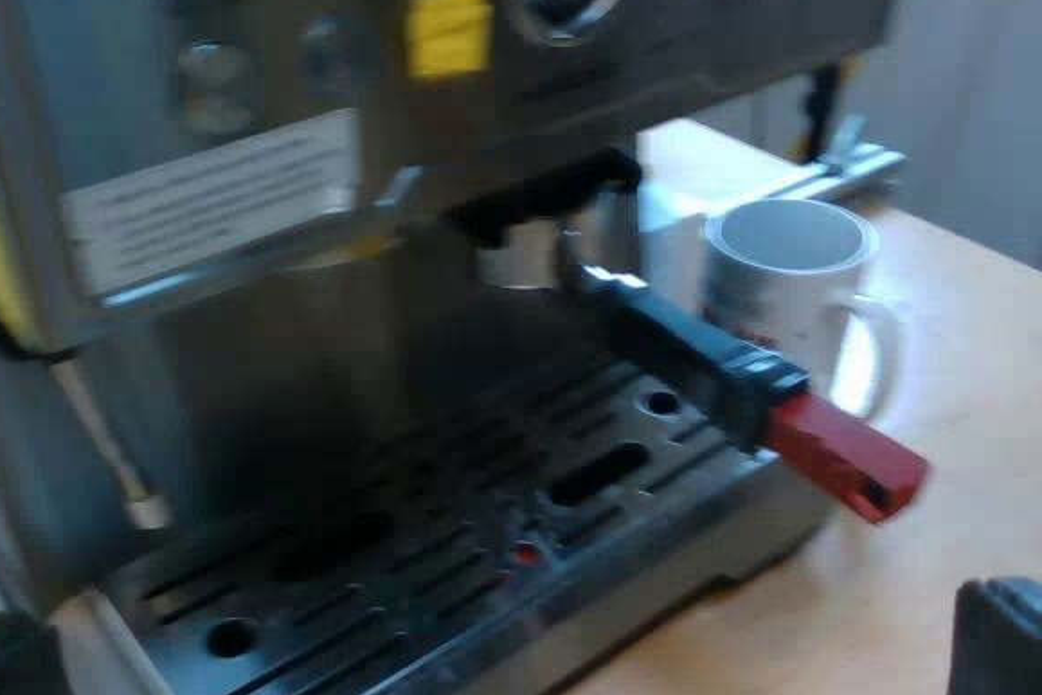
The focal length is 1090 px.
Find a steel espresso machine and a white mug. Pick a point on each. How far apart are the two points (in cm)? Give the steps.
Steel espresso machine: pixel (332, 494), depth ≈ 45.4 cm
White mug: pixel (792, 292), depth ≈ 52.3 cm
Gap in the image plane ≈ 23.0 cm
Depth gap = 52.3 − 45.4 = 6.9 cm
Distance = √(gap in the image plane² + depth gap²) = √(23.0² + 6.9²) = 24.0 cm
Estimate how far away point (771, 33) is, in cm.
33.8
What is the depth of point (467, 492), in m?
0.454
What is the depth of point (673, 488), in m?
0.454
